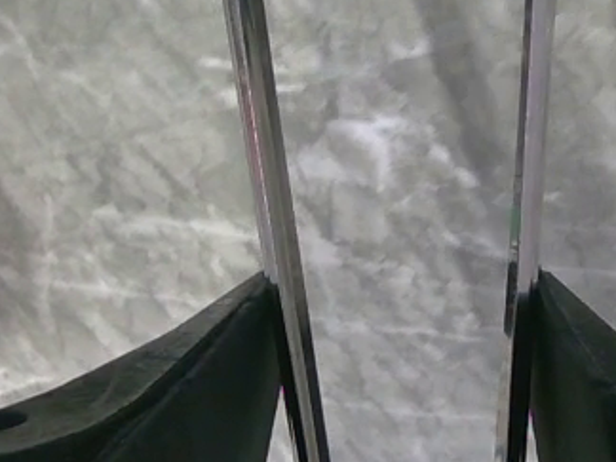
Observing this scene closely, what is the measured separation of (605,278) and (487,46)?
0.08 m

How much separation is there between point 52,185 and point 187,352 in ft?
0.52

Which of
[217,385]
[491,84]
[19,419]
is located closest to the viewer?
[19,419]

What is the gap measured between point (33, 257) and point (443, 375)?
0.462 ft

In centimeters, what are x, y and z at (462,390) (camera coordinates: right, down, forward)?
(5.3, 5.5, 25.4)

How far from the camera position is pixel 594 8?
0.19 metres

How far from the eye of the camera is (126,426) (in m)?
0.08

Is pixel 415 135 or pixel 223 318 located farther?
pixel 415 135

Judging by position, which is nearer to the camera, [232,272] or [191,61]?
[191,61]

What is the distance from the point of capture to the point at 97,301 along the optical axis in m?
0.27

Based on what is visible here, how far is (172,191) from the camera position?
0.24 meters

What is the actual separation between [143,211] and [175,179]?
16 millimetres

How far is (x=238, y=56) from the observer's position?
0.672 ft

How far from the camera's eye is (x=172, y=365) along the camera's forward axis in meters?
0.10

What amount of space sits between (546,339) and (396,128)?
0.12 m

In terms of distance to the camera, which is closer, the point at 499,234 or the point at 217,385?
the point at 217,385

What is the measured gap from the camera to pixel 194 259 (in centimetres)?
25.0

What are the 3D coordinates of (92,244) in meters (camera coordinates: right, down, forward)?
(-0.068, 0.004, 0.255)

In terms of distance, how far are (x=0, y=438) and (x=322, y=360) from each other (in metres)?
0.19

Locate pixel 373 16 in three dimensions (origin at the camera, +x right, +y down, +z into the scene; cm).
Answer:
(1.8, -5.9, 20.2)

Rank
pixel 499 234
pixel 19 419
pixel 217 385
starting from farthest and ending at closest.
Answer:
pixel 499 234 → pixel 217 385 → pixel 19 419

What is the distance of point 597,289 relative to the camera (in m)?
0.23

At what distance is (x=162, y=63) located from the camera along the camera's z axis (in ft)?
0.72
